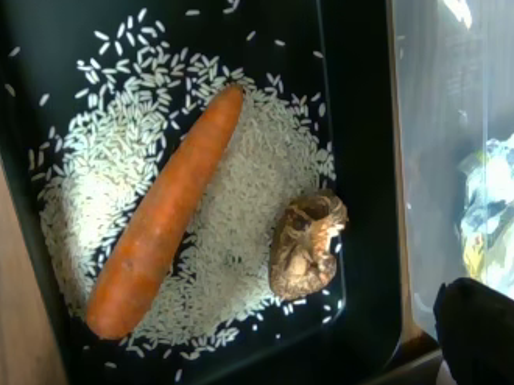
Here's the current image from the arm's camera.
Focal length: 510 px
- After spinning the image half a turn, is the carrot on the right-hand side?
- yes
- If I poke the carrot on its left side, will it slide toward the centre of the photo?
- yes
